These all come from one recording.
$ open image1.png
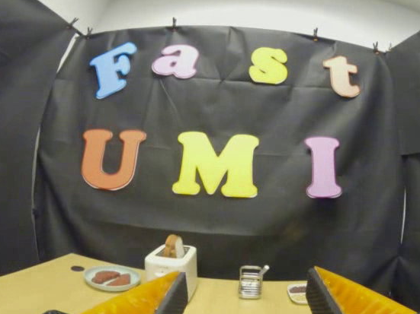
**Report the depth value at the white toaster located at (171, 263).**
About 60.9 cm.

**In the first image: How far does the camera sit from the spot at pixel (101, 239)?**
About 99.8 cm.

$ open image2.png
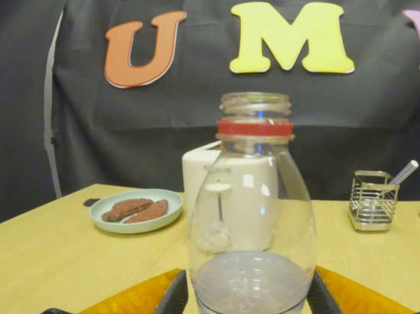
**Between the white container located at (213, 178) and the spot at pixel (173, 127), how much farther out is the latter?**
About 62.9 cm.

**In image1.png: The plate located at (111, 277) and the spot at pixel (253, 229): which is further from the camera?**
The spot at pixel (253, 229).

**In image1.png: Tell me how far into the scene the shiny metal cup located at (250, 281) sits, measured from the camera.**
About 66.7 cm.

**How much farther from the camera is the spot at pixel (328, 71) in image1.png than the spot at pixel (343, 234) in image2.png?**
78.3 cm.

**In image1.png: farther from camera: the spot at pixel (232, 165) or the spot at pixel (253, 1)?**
The spot at pixel (253, 1).

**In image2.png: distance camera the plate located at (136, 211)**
About 52.1 cm.

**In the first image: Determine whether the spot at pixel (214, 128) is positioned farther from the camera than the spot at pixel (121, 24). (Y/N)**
N.

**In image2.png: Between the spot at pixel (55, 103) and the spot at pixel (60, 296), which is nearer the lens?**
The spot at pixel (60, 296).

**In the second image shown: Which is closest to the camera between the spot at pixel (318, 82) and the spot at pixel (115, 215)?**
The spot at pixel (115, 215).

